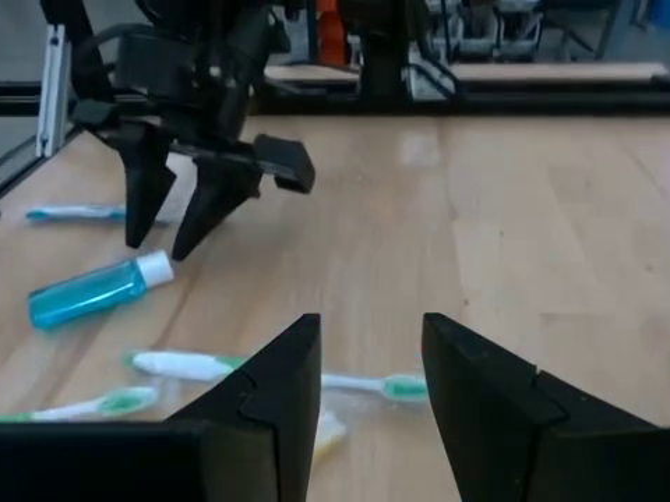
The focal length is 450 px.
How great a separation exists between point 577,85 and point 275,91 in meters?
0.35

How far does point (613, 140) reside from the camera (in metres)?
0.46

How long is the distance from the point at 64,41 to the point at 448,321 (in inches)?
22.84

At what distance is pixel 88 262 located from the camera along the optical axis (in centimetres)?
34.1

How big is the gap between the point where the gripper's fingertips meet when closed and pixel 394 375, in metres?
0.15

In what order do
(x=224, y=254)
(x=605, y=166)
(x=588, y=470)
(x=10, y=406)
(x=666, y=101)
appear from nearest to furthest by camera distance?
(x=588, y=470)
(x=10, y=406)
(x=224, y=254)
(x=605, y=166)
(x=666, y=101)

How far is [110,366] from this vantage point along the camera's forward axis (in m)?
0.27

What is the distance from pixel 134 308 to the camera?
0.993ft

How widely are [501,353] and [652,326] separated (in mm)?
253

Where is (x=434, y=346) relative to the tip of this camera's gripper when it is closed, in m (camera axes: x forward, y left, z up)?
(-0.014, -0.012, -0.001)

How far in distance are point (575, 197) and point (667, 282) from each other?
0.356 feet

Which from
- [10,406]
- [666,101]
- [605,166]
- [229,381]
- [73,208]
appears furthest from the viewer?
[666,101]

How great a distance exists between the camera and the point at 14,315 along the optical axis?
0.985ft

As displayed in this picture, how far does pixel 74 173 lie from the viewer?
0.46 meters

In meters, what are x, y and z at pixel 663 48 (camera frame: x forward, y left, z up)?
(2.844, -2.062, 1.275)

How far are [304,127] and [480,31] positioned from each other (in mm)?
1744

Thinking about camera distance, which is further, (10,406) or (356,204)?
(356,204)

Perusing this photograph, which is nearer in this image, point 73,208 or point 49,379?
point 49,379

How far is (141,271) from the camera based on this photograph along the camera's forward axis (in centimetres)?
30.8

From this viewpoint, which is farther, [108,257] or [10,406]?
[108,257]

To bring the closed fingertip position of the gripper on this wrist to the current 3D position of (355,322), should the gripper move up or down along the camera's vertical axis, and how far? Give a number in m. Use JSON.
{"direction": "down", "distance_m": 0.026}

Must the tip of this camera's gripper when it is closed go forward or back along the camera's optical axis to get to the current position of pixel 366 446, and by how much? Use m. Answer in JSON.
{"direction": "forward", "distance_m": 0.113}

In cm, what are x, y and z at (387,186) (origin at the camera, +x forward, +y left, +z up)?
(41.2, -4.7, 5.9)

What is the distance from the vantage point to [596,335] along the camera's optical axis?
27.1 cm

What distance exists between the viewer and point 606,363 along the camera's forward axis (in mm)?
255

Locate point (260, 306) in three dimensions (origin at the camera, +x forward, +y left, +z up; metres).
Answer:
(0.301, 0.050, -0.037)

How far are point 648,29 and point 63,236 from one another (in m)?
4.02
